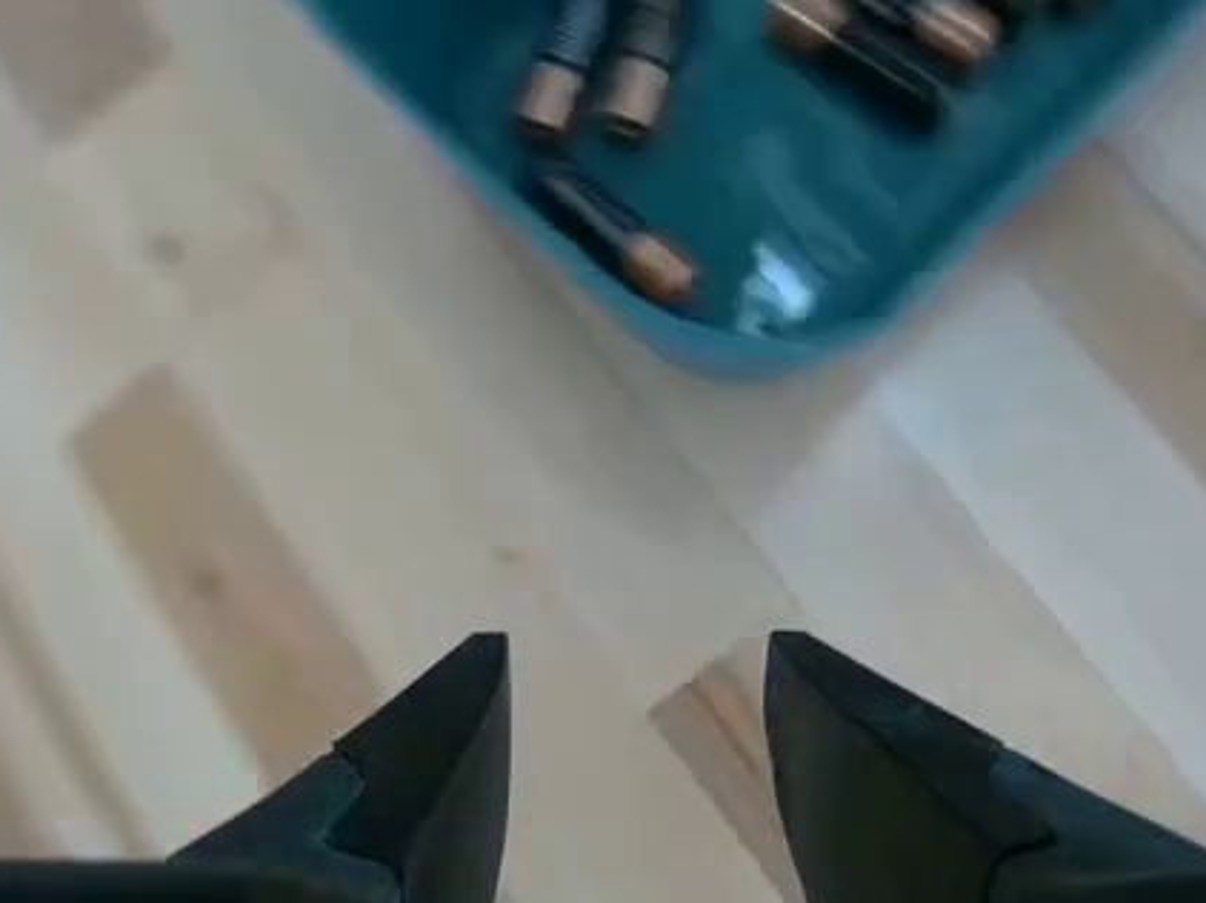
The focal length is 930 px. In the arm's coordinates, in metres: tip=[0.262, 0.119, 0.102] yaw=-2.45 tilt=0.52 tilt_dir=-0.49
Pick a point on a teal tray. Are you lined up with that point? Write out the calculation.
Teal tray: pixel (821, 207)
Where the gripper would land: (690, 657)
Offset right in the image ≈ 0.033 m
Offset up in the image ≈ 0.107 m
Image right, in the arm's axes = (cos(yaw), sin(yaw)) = (cos(-2.45), sin(-2.45)) = (-0.770, -0.638)
Image up, in the arm's axes = (-sin(yaw), cos(yaw)) = (0.638, -0.770)
Move = offset right * image right + offset up * image up = 0.033 * (-0.770, -0.638) + 0.107 * (0.638, -0.770) = (0.043, -0.103) m
Target = tip + move = (0.262, 0.119) + (0.043, -0.103) = (0.305, 0.016) m
Length of the move = sqrt(0.043^2 + (-0.103)^2) = 0.112 m
Lined up (within 0.02 m)? 0.112 >= 0.02, so no
